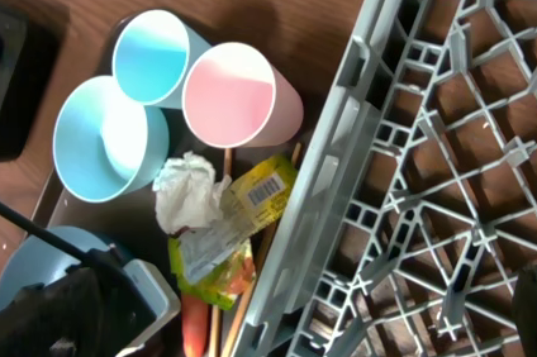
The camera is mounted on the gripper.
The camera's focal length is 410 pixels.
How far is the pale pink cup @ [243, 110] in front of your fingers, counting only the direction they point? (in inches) 9.8 inches.
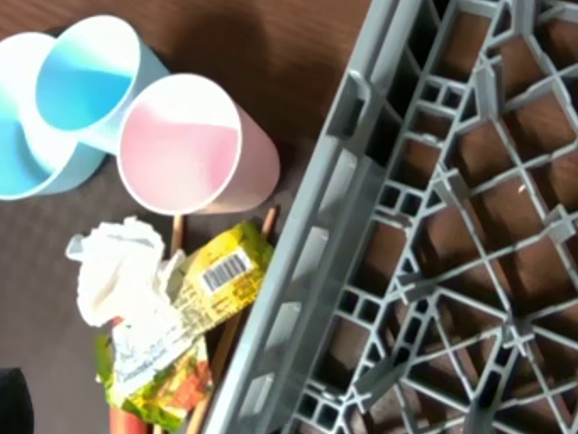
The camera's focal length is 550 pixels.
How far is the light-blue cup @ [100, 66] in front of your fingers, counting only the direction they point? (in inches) 11.2 inches.
